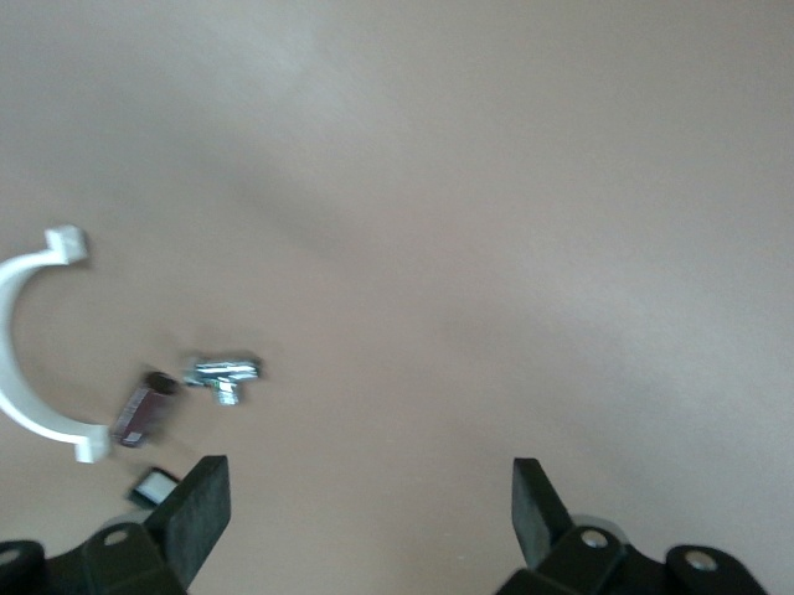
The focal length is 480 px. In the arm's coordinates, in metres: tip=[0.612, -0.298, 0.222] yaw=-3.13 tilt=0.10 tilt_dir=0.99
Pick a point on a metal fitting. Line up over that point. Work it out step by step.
Metal fitting: at (223, 372)
Where the gripper would land: (403, 332)
Gap right in the picture ≈ -0.144 m
Gap up in the picture ≈ -0.029 m
Picture right, in the arm's axes = (cos(yaw), sin(yaw)) = (cos(-3.13), sin(-3.13)) = (-1.000, -0.012)
Picture up, in the arm's axes = (-sin(yaw), cos(yaw)) = (0.012, -1.000)
Move = gap right × picture right + gap up × picture up = -0.144 × (-1.000, -0.012) + (-0.029) × (0.012, -1.000) = (0.144, 0.031) m
Goal = tip + move = (0.612, -0.298) + (0.144, 0.031) = (0.756, -0.267) m
Distance to move = √(0.144² + 0.031²) = 0.147 m
Lined up before moving (within 0.02 m)? 0.147 ≥ 0.02, so no
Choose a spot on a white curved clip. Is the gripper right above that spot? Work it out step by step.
White curved clip: at (9, 387)
Where the gripper would land: (403, 332)
Gap right in the picture ≈ -0.340 m
Gap up in the picture ≈ -0.046 m
Picture right, in the arm's axes = (cos(yaw), sin(yaw)) = (cos(-3.13), sin(-3.13)) = (-1.000, -0.012)
Picture up, in the arm's axes = (-sin(yaw), cos(yaw)) = (0.012, -1.000)
Move = gap right × picture right + gap up × picture up = -0.340 × (-1.000, -0.012) + (-0.046) × (0.012, -1.000) = (0.339, 0.050) m
Goal = tip + move = (0.612, -0.298) + (0.339, 0.050) = (0.951, -0.248) m
Distance to move = √(0.339² + 0.050²) = 0.343 m
Lined up (within 0.02 m)? 0.343 ≥ 0.02, so no
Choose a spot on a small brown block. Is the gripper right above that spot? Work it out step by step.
Small brown block: at (144, 409)
Where the gripper would land: (403, 332)
Gap right in the picture ≈ -0.212 m
Gap up in the picture ≈ -0.060 m
Picture right, in the arm's axes = (cos(yaw), sin(yaw)) = (cos(-3.13), sin(-3.13)) = (-1.000, -0.012)
Picture up, in the arm's axes = (-sin(yaw), cos(yaw)) = (0.012, -1.000)
Move = gap right × picture right + gap up × picture up = -0.212 × (-1.000, -0.012) + (-0.060) × (0.012, -1.000) = (0.211, 0.063) m
Goal = tip + move = (0.612, -0.298) + (0.211, 0.063) = (0.823, -0.235) m
Distance to move = √(0.211² + 0.063²) = 0.220 m
Lined up (within 0.02 m)? 0.220 ≥ 0.02, so no
